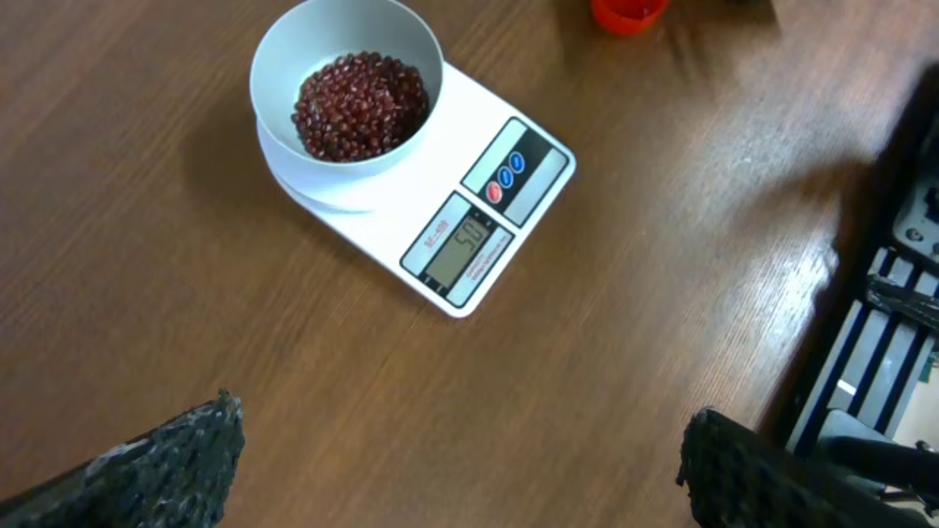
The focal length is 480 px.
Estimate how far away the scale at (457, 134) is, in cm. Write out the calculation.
Actual span: about 15.4 cm
Edge pixels: (350, 240), (470, 77)
Apparent span = sqrt((470 - 350)^2 + (240 - 77)^2) = 202 px
Depth = focal length * actual span / apparent span = 480 * 15.4 / 202 = 36.6 cm
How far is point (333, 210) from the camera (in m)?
0.339
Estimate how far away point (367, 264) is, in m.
0.357
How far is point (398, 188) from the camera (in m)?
0.329
